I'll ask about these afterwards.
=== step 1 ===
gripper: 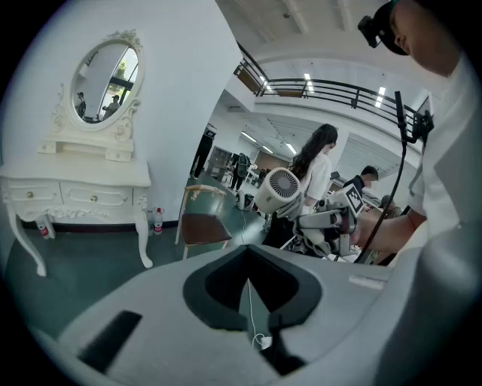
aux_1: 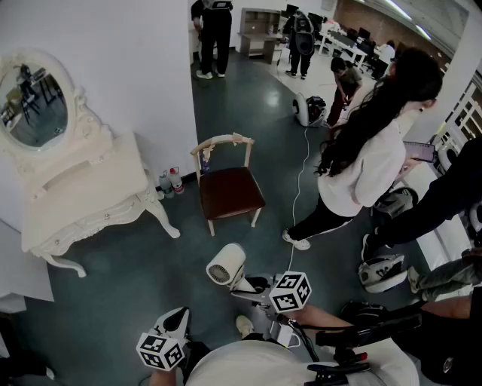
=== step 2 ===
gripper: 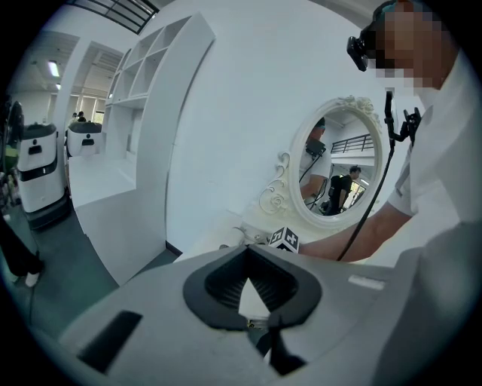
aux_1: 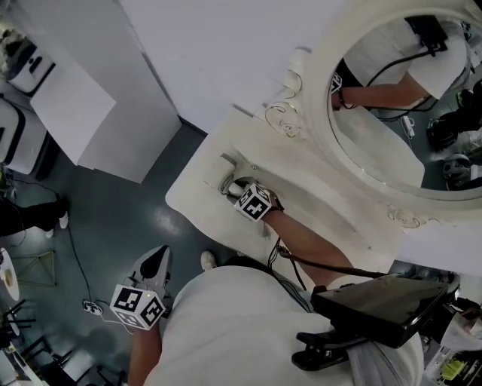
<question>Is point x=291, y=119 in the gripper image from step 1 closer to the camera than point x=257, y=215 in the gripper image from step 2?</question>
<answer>no</answer>
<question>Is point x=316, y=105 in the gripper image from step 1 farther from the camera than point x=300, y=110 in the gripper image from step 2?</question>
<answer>yes</answer>
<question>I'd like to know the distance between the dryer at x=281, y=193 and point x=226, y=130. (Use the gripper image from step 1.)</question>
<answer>about 410 cm</answer>
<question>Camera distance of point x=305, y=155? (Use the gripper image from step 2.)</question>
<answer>about 49 cm</answer>
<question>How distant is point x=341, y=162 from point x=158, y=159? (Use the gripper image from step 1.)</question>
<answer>about 419 cm</answer>
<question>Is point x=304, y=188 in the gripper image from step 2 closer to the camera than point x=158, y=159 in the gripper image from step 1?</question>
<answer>yes</answer>
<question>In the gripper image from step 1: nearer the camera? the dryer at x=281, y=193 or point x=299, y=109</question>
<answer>the dryer at x=281, y=193</answer>
